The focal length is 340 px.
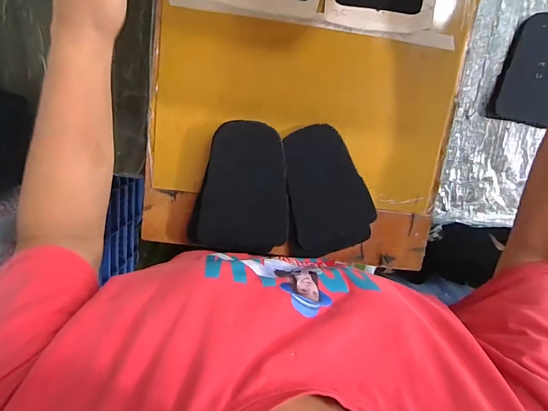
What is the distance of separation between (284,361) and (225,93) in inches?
11.55

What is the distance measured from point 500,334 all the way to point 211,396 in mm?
239

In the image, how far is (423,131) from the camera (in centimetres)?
41.1

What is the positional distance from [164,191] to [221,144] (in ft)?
0.31

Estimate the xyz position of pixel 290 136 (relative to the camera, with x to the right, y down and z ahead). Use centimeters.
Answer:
(1.9, -8.0, 39.4)

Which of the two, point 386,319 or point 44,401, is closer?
point 44,401

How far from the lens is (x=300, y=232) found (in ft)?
1.36

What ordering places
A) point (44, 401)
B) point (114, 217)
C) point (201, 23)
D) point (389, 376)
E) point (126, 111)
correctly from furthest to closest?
1. point (114, 217)
2. point (126, 111)
3. point (201, 23)
4. point (389, 376)
5. point (44, 401)

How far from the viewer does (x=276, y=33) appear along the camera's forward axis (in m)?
0.38

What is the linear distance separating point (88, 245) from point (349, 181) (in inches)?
11.44

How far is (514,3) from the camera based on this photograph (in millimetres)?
444

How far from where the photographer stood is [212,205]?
38.8cm

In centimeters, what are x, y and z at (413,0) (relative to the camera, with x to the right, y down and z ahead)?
(15.8, -23.4, 38.8)

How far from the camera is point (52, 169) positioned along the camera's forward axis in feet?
0.92

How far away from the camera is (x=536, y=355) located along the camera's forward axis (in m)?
0.25

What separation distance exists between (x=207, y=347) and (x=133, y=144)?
31.1 cm

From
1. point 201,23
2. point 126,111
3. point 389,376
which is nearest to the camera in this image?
point 389,376

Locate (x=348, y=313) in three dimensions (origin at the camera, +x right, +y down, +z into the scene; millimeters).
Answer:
(58, 84, 266)

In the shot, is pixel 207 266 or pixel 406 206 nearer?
pixel 207 266

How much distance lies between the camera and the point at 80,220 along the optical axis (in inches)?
12.14

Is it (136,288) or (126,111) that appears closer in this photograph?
(136,288)

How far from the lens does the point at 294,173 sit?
15.93 inches

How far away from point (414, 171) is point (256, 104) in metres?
0.21
